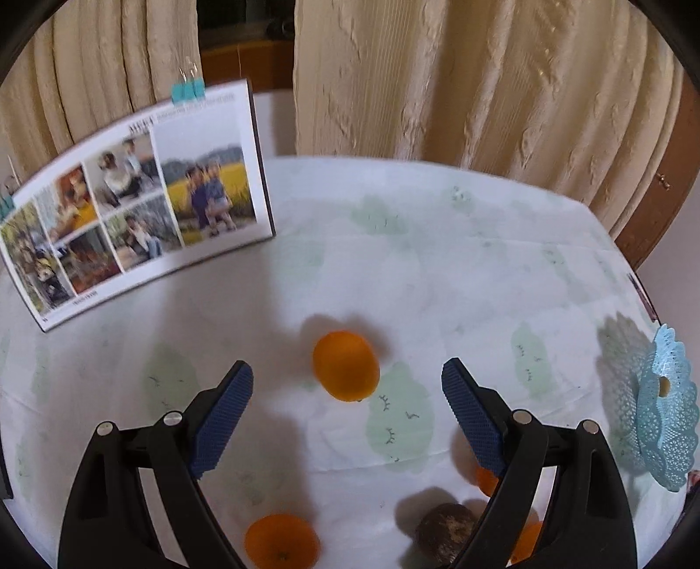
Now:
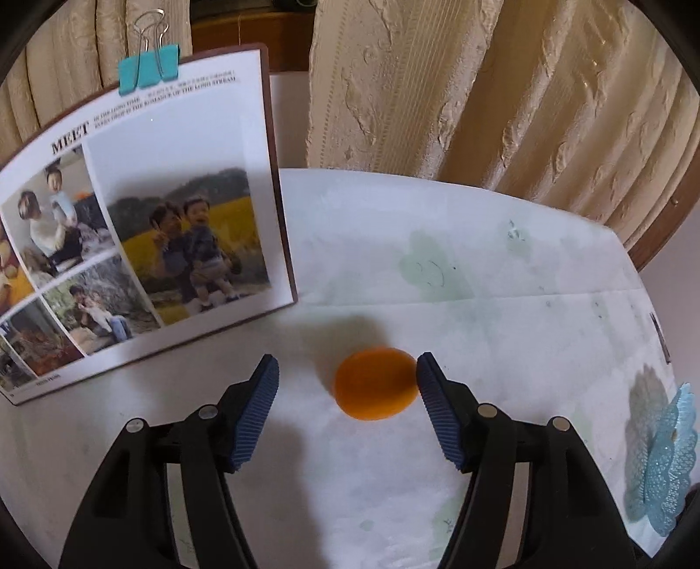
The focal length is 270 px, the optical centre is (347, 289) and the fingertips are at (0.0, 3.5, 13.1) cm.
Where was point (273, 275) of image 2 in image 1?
[258, 213]
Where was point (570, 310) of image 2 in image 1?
[514, 251]
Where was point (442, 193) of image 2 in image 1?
[391, 169]
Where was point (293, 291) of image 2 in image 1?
[272, 229]
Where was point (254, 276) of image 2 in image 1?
[246, 214]
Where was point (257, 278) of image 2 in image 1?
[247, 215]
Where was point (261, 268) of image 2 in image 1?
[251, 209]
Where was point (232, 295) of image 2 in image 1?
[231, 226]
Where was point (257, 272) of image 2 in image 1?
[247, 211]
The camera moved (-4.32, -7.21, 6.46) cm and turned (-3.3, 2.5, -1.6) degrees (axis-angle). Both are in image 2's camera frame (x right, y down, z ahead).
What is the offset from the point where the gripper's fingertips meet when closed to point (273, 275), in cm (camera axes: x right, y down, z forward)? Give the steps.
In image 1: (258, 213)
Lens distortion: too large to triangulate
Depth ≈ 14.4 cm
Right of the camera ≈ -4.1 cm
Down from the camera ≈ -0.8 cm
From the fingertips = (right, down, depth) - fingertips = (-4.1, -0.8, 14.4) - (0.0, 3.5, 13.1) = (-4.1, -4.3, 1.3) cm
Between the fingers? no
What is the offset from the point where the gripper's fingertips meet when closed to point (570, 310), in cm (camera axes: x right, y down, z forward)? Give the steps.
In image 1: (514, 251)
Lens distortion: too large to triangulate
Depth ≈ 19.5 cm
Right of the camera ≈ 21.8 cm
Down from the camera ≈ 2.1 cm
From the fingertips = (right, down, depth) - fingertips = (21.8, 2.1, 19.5) - (0.0, 3.5, 13.1) = (21.8, -1.4, 6.4) cm
Between the fingers? no
